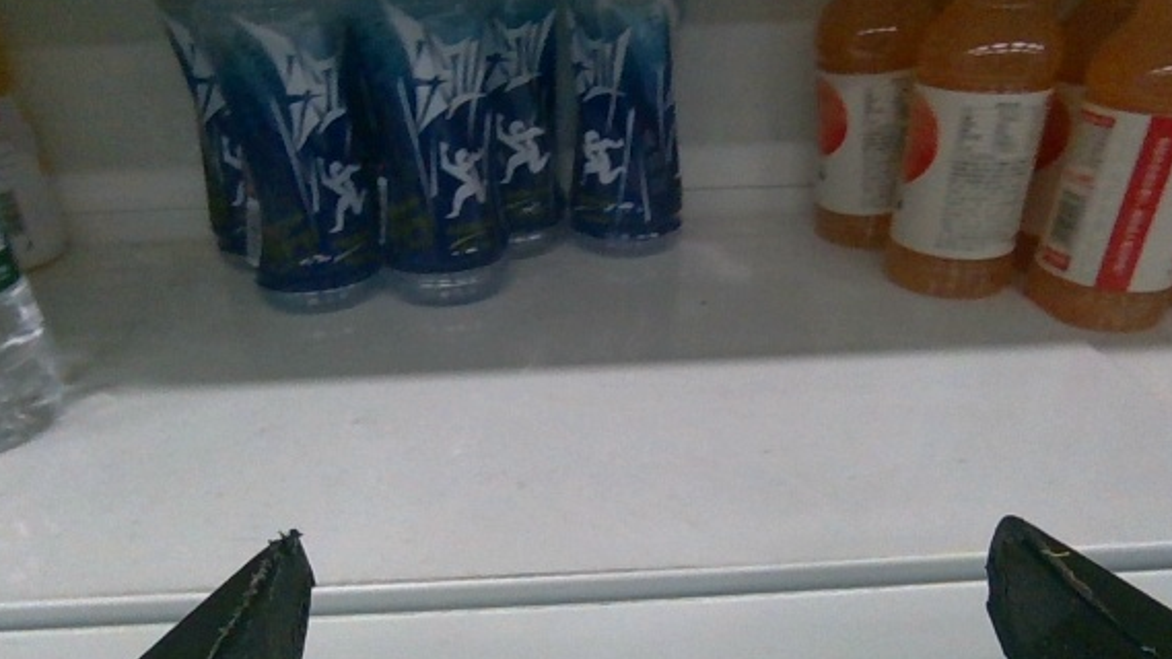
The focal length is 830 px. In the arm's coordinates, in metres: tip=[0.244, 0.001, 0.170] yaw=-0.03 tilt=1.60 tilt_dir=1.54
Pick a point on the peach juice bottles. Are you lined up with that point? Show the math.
Peach juice bottles: at (973, 122)
Going straight down, the gripper lands: below the picture
Gap right in the picture ≈ 0.179 m
Gap up in the picture ≈ 0.321 m
Picture right, in the arm's axes = (cos(yaw), sin(yaw)) = (cos(-0.03), sin(-0.03)) = (1.000, -0.030)
Picture up, in the arm's axes = (-sin(yaw), cos(yaw)) = (0.030, 1.000)
Move = gap right · picture right + gap up · picture up = 0.179 · (1.000, -0.030) + 0.321 · (0.030, 1.000) = (0.189, 0.316) m
Target = tip + move = (0.244, 0.001) + (0.189, 0.316) = (0.433, 0.317) m
Length of the move = √(0.189² + 0.316²) = 0.368 m
Lined up (within 0.02 m)? 0.368 ≥ 0.02, so no
